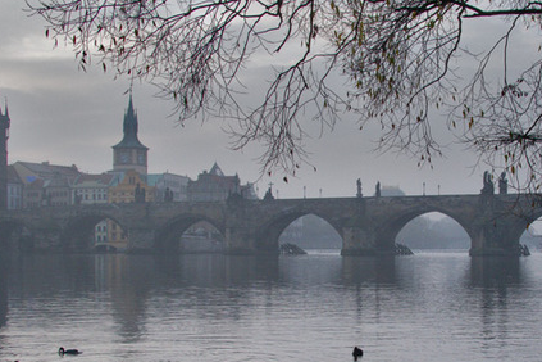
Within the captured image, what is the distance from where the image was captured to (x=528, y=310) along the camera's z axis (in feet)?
98.5

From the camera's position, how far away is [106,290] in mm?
42678

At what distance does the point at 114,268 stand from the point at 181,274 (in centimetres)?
963

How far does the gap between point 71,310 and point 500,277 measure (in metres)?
30.3

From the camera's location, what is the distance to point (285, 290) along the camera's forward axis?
42.6m

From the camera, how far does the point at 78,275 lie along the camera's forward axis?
2296 inches

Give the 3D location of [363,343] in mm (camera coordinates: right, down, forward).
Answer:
(2240, 3958, 21216)

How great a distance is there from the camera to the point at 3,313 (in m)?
30.4

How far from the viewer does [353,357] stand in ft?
60.2

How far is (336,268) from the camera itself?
69.9m

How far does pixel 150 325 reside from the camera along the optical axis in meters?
26.0

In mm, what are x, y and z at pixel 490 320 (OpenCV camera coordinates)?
(6763, 4296, 26474)

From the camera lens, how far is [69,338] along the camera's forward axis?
75.3ft

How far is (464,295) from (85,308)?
1596cm

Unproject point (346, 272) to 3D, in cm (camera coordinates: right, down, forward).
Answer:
(535, 649, 6202)
